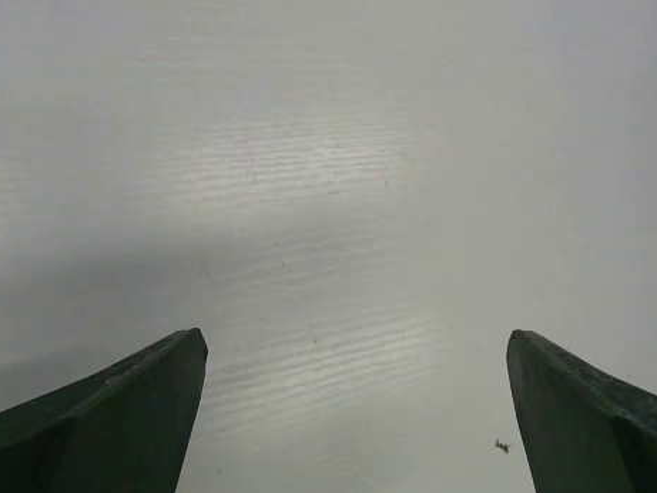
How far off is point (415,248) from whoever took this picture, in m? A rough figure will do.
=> Point (415,248) sits about 0.26 meters away.
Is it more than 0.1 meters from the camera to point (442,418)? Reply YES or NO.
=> YES
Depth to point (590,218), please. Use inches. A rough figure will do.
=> About 12 inches.
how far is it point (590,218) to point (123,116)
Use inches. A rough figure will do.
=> About 10 inches.
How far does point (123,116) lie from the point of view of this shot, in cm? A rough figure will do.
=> Close to 20 centimeters.
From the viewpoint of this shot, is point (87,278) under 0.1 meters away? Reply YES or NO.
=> NO
